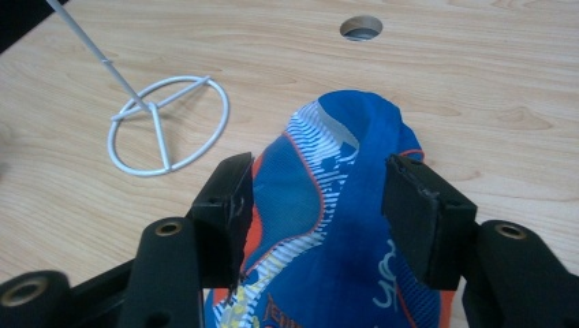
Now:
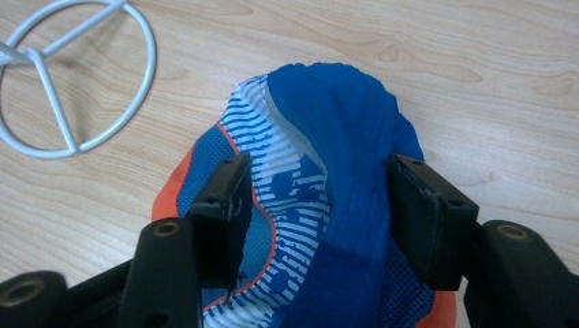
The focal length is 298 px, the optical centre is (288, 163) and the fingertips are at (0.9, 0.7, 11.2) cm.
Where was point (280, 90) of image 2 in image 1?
[327, 102]
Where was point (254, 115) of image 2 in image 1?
[308, 126]
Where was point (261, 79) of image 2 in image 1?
[314, 103]
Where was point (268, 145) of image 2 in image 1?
[317, 144]
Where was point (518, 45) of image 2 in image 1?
[481, 93]
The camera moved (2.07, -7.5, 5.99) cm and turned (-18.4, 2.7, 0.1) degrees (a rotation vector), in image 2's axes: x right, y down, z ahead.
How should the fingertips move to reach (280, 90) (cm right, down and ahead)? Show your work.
In image 1: (327, 102)
Lens distortion: small
With the camera's turn undone = (327, 102) rotated by (18.4, -2.7, -0.1) degrees = (317, -8)
Shift in y = -8 - 90 = -98 px
Pixels from centre = -8 - 163 = -171 px
Depth = (focal length × move down - pixels from centre × move ahead) / shift = (298 × (-7.5) - (-171) × 5.99) / (-98) = (-2235 - (-1024.29)) / (-98) = -1210.71 / (-98) = 12.4 cm
Right of the camera = (x - centre x) × depth / focal length = (280 - 288) × 12.4 / 298 = -0.3 cm
Down from the camera = (y - centre y) × depth / focal length = (90 - 163) × 12.4 / 298 = -3.0 cm
From the fingertips = (right, down, depth) - fingertips = (-0.3, -3.0, 12.4) - (0.9, 0.7, 11.2) = (-1.2, -3.7, 1.2) cm
Between the fingers? no
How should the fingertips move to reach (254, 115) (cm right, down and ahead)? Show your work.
In image 1: (308, 126)
Lens distortion: small
With the camera's turn undone = (308, 126) rotated by (18.4, -2.7, -0.1) degrees = (295, 21)
Shift in y = 21 - 115 = -94 px
Pixels from centre = 21 - 163 = -142 px
Depth = (focal length × move down - pixels from centre × move ahead) / shift = (298 × (-7.5) - (-142) × 5.99) / (-94) = (-2235 - (-850.58)) / (-94) = -1384.42 / (-94) = 14.7 cm
Right of the camera = (x - centre x) × depth / focal length = (254 - 288) × 14.7 / 298 = -1.7 cm
Down from the camera = (y - centre y) × depth / focal length = (115 - 163) × 14.7 / 298 = -2.4 cm
From the fingertips = (right, down, depth) - fingertips = (-1.7, -2.4, 14.7) - (0.9, 0.7, 11.2) = (-2.6, -3.1, 3.5) cm
Between the fingers? no
